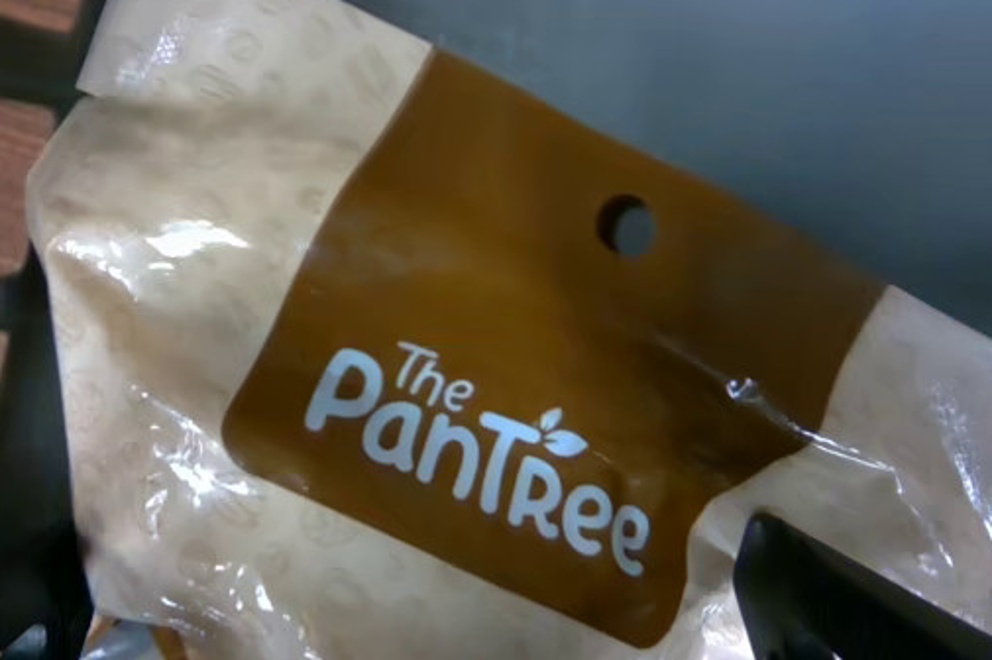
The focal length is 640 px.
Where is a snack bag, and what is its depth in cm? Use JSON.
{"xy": [444, 421], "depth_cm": 8.6}
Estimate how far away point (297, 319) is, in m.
0.087
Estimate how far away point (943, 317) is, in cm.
8.8
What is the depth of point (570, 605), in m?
0.086
